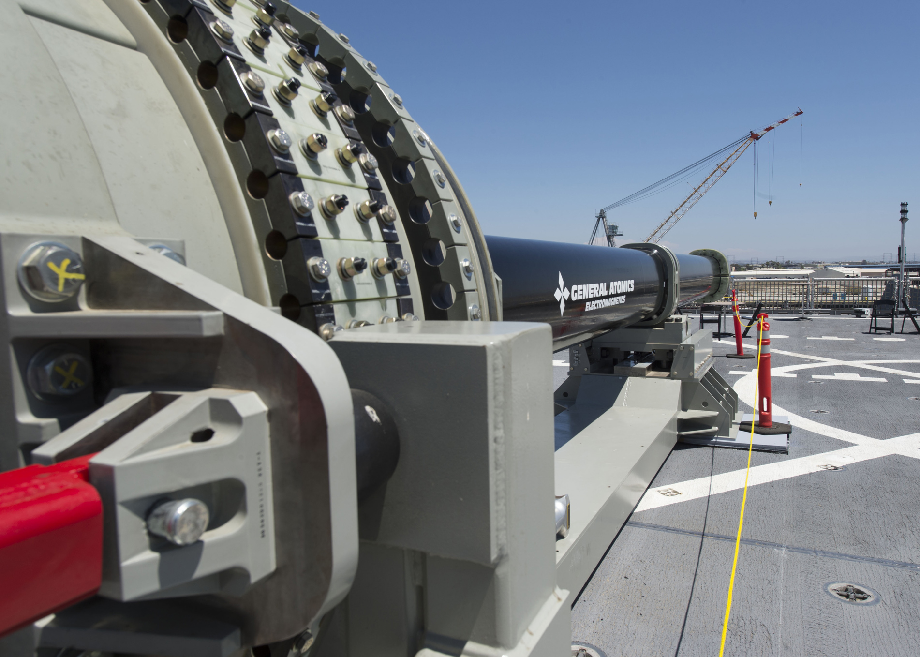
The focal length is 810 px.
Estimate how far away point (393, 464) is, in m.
2.096
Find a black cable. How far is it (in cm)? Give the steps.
Pixel: (700, 550)
Endpoints: (676, 655), (715, 449)
Apparent size = √((715 − 676)² + (655 − 449)²) = 210 px
True size ≈ 117.6 cm
Distance from the camera = focal length × true size / apparent size = 810 × 117.6 / 210 = 453.6 cm
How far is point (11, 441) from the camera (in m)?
1.876
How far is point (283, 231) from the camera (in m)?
2.135
